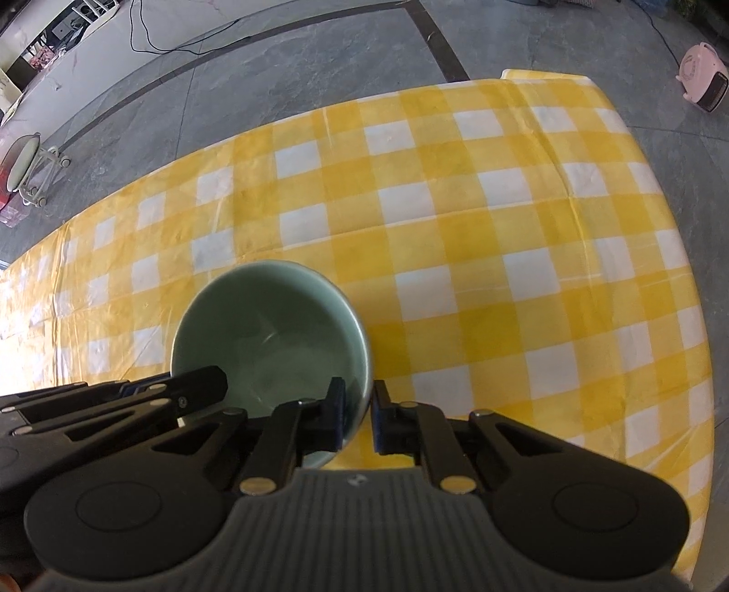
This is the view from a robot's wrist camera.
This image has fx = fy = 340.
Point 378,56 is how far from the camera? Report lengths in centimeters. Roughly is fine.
73 centimeters.
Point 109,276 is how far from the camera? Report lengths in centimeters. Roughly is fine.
23 centimeters.
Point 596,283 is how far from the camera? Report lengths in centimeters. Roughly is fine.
17 centimeters.
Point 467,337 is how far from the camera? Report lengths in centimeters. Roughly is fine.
18 centimeters.
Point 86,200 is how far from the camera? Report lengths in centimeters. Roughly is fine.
83 centimeters.
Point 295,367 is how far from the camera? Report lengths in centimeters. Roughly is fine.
16 centimeters.
